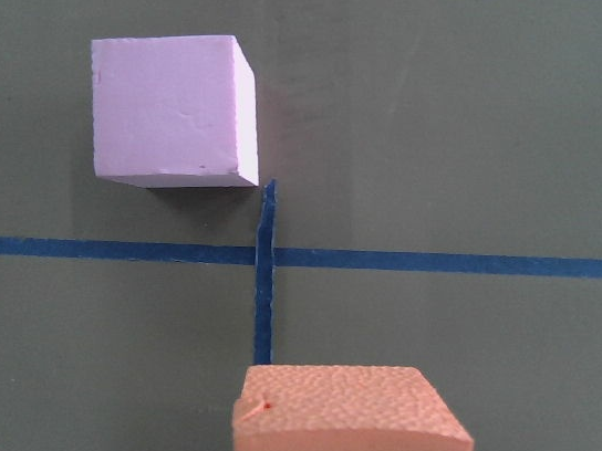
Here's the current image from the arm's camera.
Q: distance camera the point at x=382, y=416
[meters] Round it.
A: 0.13 m
Q: Using depth, how far is the point at x=157, y=302 from the point at x=382, y=416 (meters)? Round it.
A: 0.18 m
Q: Please tell me the depth of the point at x=443, y=119 as seen from the camera. [meters] Round it.
A: 0.27 m
Q: Give me the direct distance from the point at x=176, y=420 to the point at x=8, y=206. [meters] Round it.
A: 0.15 m
